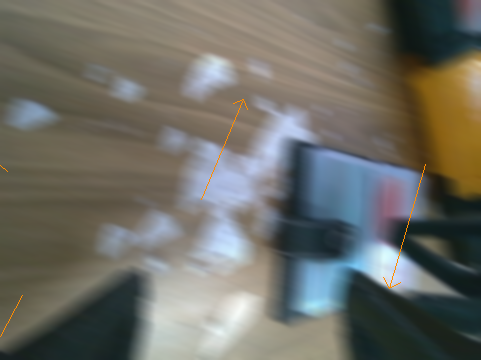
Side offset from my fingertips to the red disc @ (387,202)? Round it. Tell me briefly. My estimate is 0.11 m right.
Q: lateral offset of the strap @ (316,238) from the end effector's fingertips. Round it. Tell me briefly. About 0.04 m right, I think.
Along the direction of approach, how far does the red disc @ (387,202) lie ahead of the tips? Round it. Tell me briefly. Something like 0.12 m.
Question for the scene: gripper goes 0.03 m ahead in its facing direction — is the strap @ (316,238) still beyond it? yes
